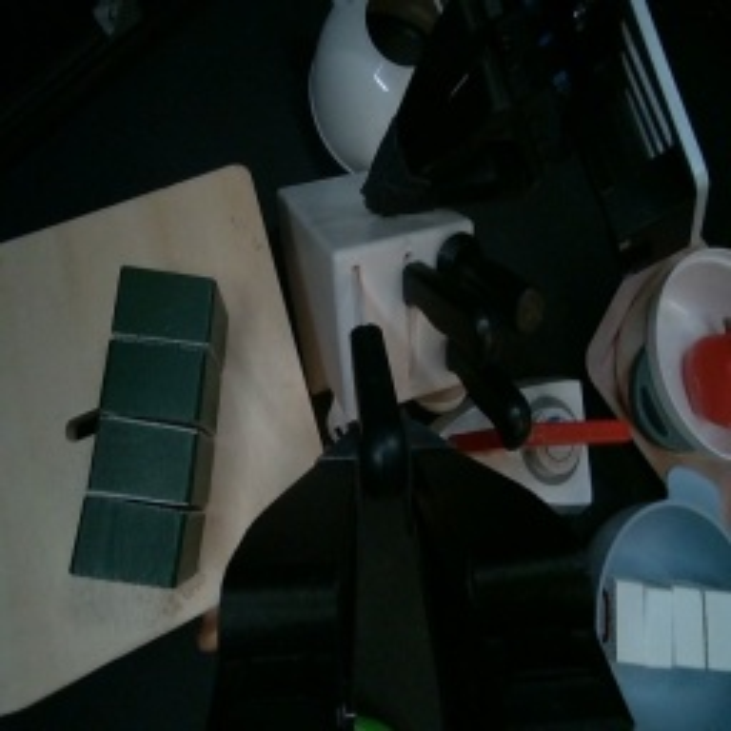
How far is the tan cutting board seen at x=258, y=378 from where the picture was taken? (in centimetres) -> 20.0 centimetres
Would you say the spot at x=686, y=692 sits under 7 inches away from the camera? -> no
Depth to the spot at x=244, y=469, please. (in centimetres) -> 19.4 centimetres
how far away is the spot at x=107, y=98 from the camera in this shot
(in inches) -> 12.7 inches
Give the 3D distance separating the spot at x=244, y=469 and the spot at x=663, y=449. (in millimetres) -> 308 millimetres
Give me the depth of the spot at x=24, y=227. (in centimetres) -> 30.2 centimetres
